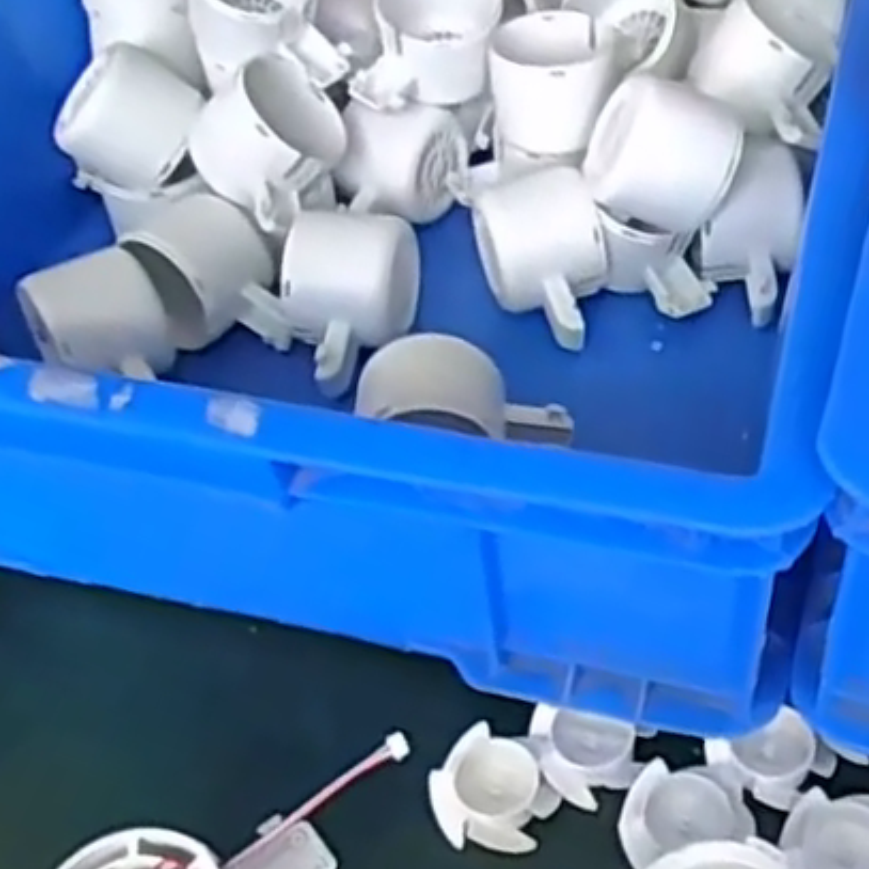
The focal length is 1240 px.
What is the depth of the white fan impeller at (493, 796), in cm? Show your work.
Endpoints: (488, 724), (488, 852)
Real span ≈ 4.1 cm
Span in the image = 852 - 724 = 128 px
Depth = focal length · real span / span in the image = 1240 · 4.1 / 128 = 39.7 cm
